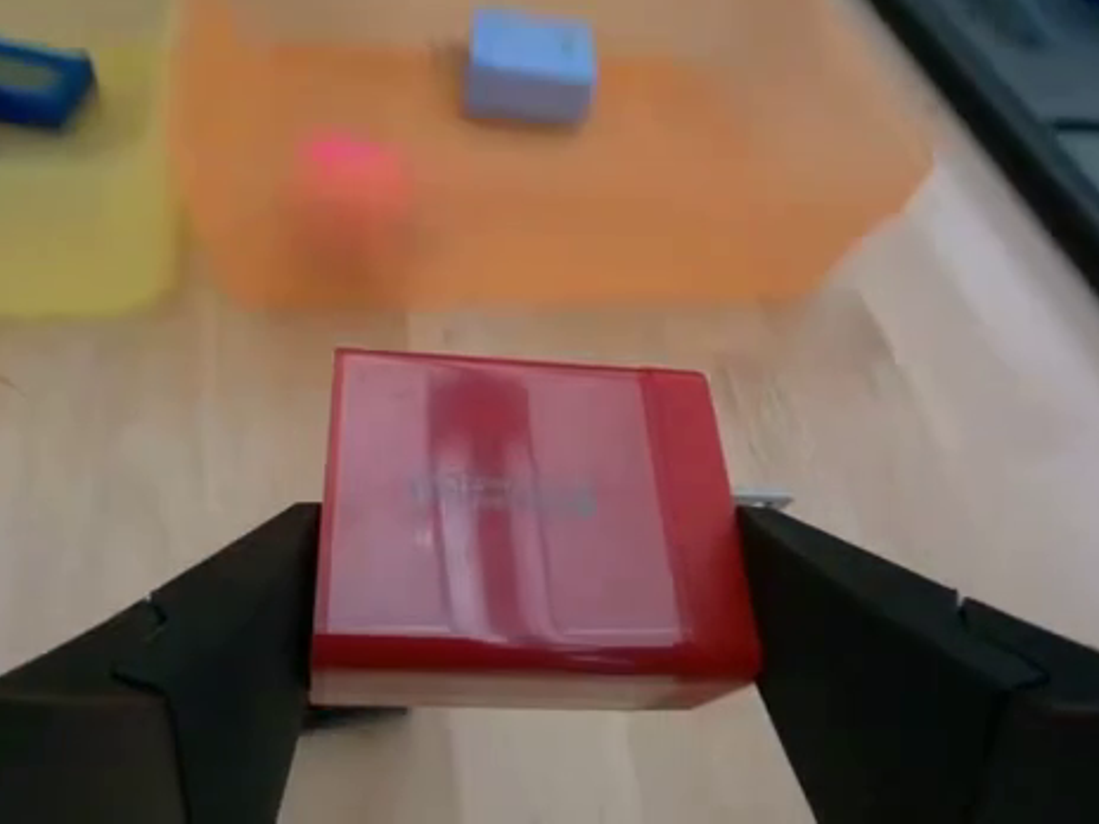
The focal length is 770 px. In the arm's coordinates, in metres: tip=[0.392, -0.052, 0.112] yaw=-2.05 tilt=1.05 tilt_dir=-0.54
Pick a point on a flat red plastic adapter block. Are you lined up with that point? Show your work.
Flat red plastic adapter block: at (522, 522)
Spot straight below the gripper: (522, 532)
Error right in the image ≈ -0.002 m
Error up in the image ≈ -0.005 m
Image right, in the arm's axes = (cos(yaw), sin(yaw)) = (cos(-2.05), sin(-2.05)) = (-0.461, -0.887)
Image up, in the arm's axes = (-sin(yaw), cos(yaw)) = (0.887, -0.461)
Move = error right × image right + error up × image up = -0.002 × (-0.461, -0.887) + (-0.005) × (0.887, -0.461) = (-0.004, 0.004) m
Target = tip + move = (0.392, -0.052) + (-0.004, 0.004) = (0.388, -0.048) m
Distance to move = √((-0.004)² + 0.004²) = 0.006 m
Lined up (within 0.02 m)? 0.006 < 0.02, so yes
